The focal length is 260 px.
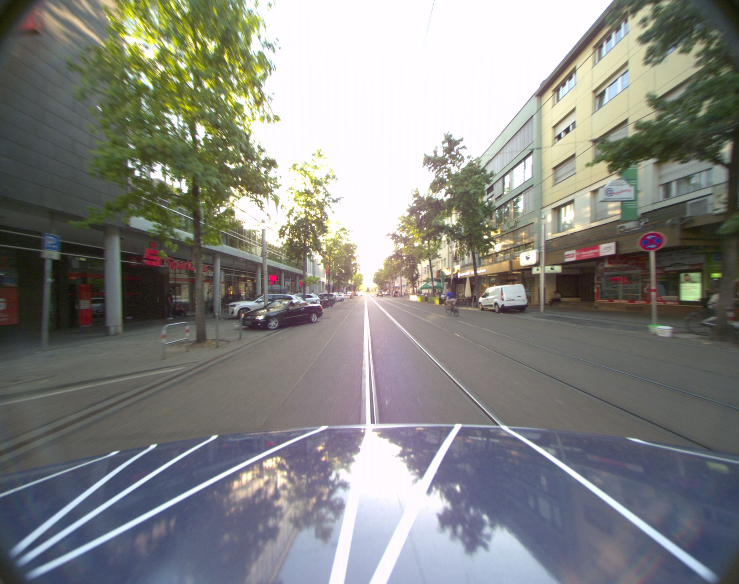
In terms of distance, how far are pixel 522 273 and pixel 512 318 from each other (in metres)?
10.4

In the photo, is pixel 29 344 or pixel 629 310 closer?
pixel 29 344

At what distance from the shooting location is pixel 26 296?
9.30 meters

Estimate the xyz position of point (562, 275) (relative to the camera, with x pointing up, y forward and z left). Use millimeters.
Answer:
(1503, 20123, -14848)

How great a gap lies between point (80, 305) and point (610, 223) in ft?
90.2

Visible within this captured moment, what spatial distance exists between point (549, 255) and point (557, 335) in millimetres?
9322

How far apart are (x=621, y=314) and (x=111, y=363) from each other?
68.5ft

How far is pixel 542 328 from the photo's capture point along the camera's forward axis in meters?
10.7

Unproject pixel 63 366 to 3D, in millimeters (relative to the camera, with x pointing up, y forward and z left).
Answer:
(-1697, 6155, 7291)

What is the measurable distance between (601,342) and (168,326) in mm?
18123

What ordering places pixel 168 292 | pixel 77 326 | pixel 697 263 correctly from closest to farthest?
pixel 697 263 → pixel 77 326 → pixel 168 292

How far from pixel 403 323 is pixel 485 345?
5.78 meters

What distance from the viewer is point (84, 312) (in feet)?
39.5

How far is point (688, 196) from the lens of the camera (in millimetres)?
11106

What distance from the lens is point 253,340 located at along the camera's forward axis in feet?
32.1

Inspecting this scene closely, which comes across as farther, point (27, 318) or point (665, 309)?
point (665, 309)

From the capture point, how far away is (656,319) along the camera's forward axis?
11.6 metres

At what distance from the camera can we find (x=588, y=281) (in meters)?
19.6

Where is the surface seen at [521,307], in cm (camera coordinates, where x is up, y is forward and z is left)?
(-80, 1637, -952)

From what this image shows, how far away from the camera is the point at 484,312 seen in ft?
61.8

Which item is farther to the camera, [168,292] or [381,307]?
[381,307]

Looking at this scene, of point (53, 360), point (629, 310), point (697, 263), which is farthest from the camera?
point (629, 310)

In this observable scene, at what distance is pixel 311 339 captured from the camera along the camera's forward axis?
950 cm
